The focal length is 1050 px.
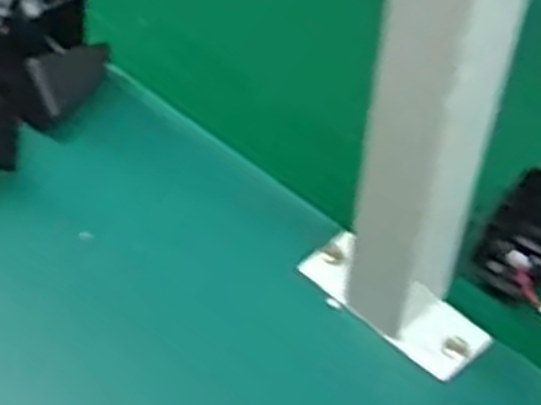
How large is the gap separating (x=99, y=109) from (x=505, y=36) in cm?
31.7

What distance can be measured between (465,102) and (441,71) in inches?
1.00

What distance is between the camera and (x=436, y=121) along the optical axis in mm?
446

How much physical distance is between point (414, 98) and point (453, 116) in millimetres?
19

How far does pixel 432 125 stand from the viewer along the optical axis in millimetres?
447

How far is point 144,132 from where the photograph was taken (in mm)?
674

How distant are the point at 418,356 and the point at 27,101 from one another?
0.968 feet

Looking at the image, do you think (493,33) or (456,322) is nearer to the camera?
(493,33)

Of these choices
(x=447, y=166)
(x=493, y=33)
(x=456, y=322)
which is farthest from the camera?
(x=456, y=322)

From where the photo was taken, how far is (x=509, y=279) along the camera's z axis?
23.34 inches

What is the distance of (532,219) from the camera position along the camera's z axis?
610mm

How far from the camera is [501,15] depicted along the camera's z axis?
1.372 feet

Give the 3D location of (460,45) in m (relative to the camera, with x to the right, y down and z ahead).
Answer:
(0.071, -0.059, 0.419)

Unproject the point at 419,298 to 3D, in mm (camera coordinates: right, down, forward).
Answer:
(75, 49, 551)

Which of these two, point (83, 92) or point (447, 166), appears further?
point (83, 92)

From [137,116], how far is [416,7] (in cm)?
29.2

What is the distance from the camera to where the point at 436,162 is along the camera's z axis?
466mm

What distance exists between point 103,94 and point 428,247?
259mm

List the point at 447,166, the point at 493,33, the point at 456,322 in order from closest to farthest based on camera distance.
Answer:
the point at 493,33
the point at 447,166
the point at 456,322

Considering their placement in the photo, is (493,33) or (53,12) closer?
(493,33)

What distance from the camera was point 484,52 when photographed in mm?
429

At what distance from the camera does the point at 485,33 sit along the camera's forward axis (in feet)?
1.381

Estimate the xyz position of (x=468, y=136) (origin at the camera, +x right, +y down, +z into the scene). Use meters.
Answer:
(0.084, -0.028, 0.474)
